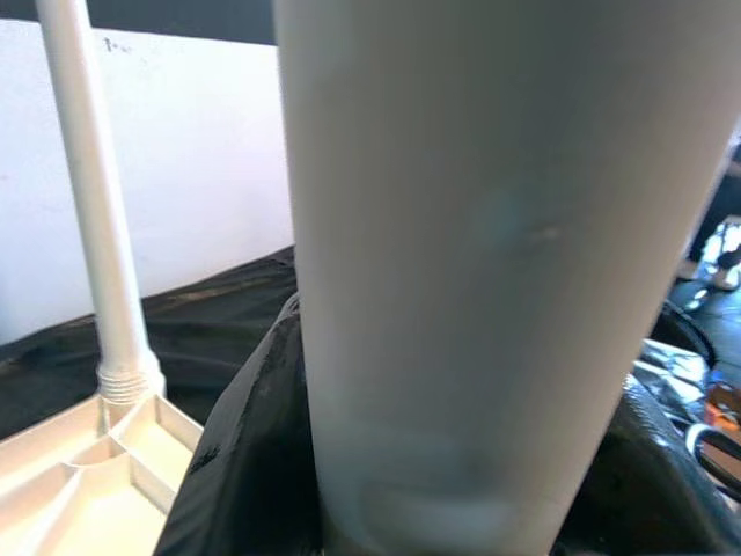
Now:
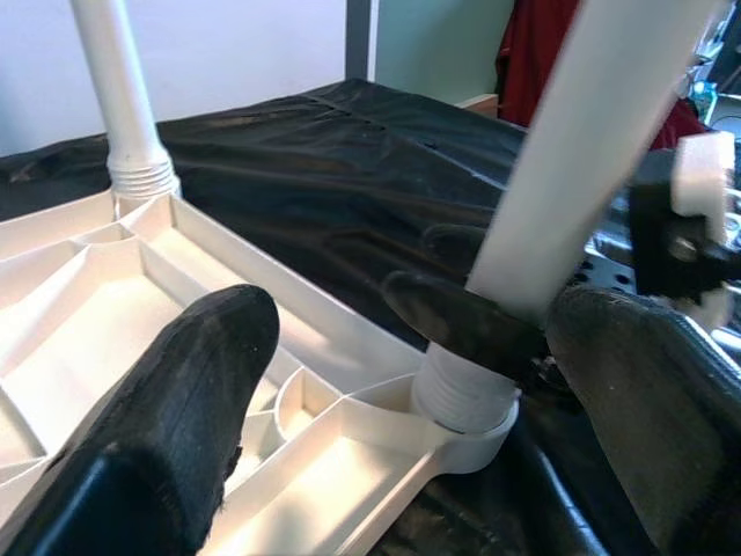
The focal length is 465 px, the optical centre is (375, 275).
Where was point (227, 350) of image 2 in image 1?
on the gripper
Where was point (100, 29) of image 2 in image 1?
[107, 269]
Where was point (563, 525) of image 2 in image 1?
out of view
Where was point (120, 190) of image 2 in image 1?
[110, 396]
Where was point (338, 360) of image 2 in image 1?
out of view
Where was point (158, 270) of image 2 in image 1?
[147, 485]
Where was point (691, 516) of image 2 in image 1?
on the gripper
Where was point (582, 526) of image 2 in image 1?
out of view
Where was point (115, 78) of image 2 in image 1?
[115, 304]
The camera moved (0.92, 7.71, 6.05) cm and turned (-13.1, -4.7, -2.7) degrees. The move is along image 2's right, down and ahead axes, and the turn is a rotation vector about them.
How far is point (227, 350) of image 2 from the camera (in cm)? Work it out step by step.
Same point in image 1: it moves with the camera, so can't triangulate
Estimated depth ≈ 7.8 cm
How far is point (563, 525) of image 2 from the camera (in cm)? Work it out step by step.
Same point in image 1: out of view, so can't triangulate
Estimated depth ≈ 23.6 cm
